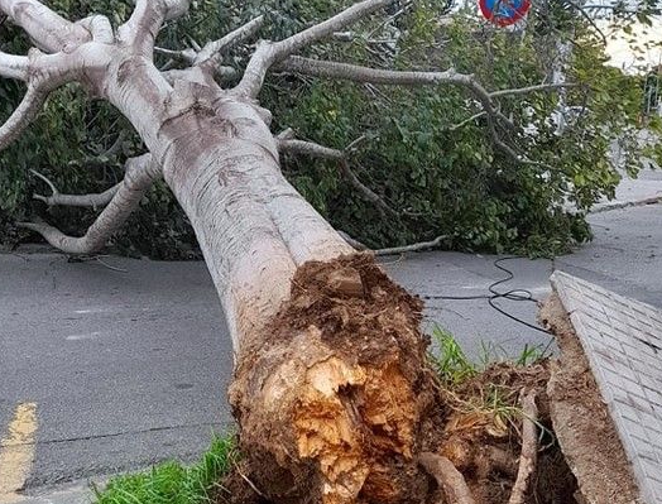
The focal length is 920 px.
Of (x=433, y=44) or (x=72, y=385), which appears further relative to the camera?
(x=433, y=44)

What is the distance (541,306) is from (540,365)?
28cm

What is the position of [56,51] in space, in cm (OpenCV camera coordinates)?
(-193, -141, 641)

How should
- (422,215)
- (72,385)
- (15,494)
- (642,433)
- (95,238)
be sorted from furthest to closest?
1. (422,215)
2. (95,238)
3. (72,385)
4. (15,494)
5. (642,433)

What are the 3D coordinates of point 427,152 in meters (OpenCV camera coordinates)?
(0.88, -0.91, 8.45)

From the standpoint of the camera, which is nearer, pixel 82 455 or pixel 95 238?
pixel 82 455

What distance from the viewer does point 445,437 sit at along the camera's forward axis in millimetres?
2623

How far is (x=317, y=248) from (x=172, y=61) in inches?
203

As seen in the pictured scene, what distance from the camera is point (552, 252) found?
9963 millimetres

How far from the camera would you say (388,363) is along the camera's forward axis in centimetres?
242

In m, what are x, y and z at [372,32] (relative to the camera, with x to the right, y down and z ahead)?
(0.38, -2.05, 8.60)

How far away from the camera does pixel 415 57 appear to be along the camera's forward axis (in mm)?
8844

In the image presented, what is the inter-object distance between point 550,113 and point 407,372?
7.20 metres

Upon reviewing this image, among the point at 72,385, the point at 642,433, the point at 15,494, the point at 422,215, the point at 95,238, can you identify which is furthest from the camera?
the point at 422,215

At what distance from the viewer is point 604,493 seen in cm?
205

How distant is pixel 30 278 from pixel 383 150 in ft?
11.2

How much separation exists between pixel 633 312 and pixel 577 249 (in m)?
7.56

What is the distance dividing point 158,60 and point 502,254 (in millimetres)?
4257

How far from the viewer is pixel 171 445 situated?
4570 mm

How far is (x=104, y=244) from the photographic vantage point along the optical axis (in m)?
8.17

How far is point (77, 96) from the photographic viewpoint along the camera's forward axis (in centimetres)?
770

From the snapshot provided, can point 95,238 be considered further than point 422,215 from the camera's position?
No

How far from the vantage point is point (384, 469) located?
2.39m
